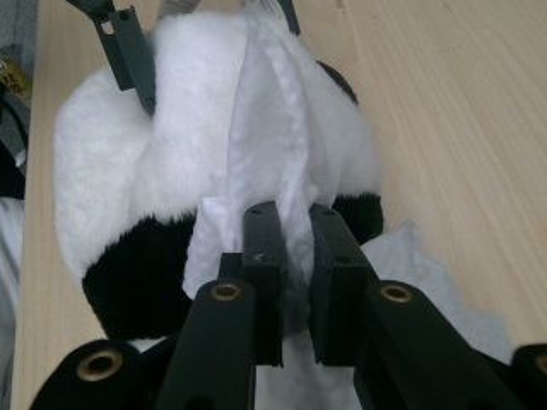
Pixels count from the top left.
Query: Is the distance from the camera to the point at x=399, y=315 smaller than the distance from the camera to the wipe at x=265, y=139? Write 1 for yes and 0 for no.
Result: 1
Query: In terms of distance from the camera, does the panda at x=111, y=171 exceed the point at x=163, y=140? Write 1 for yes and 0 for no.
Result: 1
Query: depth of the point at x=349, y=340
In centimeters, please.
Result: 7.6 centimeters
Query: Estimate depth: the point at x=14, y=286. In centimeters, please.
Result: 30.5 centimeters
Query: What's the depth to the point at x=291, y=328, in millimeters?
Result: 88 millimeters
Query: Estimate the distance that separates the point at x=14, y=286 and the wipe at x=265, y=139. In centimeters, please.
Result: 31.6 centimeters
